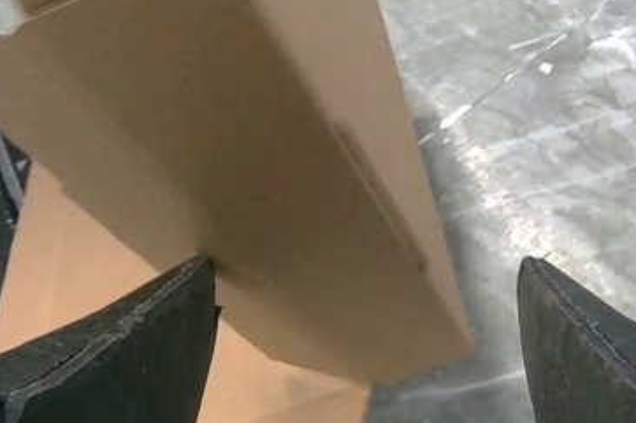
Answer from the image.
Prompt: Can you tell me the distance from the gripper's fingers to the paper box @ (197, 72)?
Response: ~0.061 m

